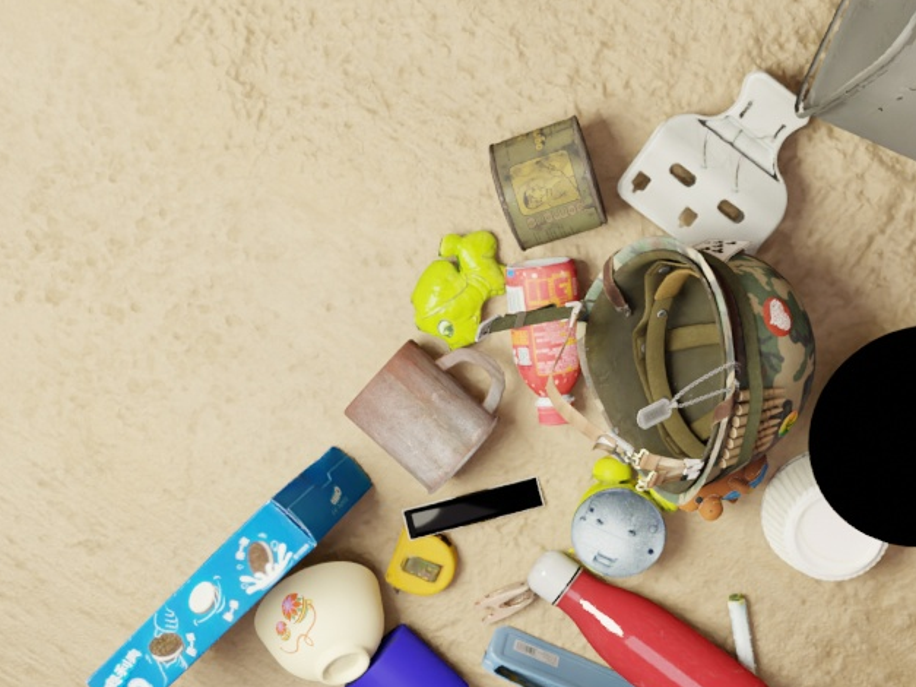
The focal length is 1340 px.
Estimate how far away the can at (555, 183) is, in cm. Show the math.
Edges: (530, 130), (563, 238)
Real span ≈ 9.0 cm
Apparent span = sqrt((563 - 530)^2 + (238 - 130)^2) = 113 px
Distance from the camera = focal length * real span / apparent span = 1340 * 9.0 / 113 = 106.7 cm
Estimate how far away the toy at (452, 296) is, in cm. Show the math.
Edges: (491, 231), (430, 335)
Real span ≈ 10.2 cm
Apparent span = sqrt((491 - 430)^2 + (335 - 231)^2) = 121 px
Distance from the camera = focal length * real span / apparent span = 1340 * 10.2 / 121 = 113.0 cm
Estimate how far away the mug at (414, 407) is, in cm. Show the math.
Edges: (492, 358), (397, 463)
Real span ≈ 12.1 cm
Apparent span = sqrt((492 - 397)^2 + (463 - 358)^2) = 142 px
Distance from the camera = focal length * real span / apparent span = 1340 * 12.1 / 142 = 114.2 cm
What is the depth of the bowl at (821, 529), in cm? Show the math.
Edges: (771, 478), (859, 576)
Real span ≈ 11.2 cm
Apparent span = sqrt((859 - 771)^2 + (576 - 478)^2) = 132 px
Distance from the camera = focal length * real span / apparent span = 1340 * 11.2 / 132 = 113.7 cm
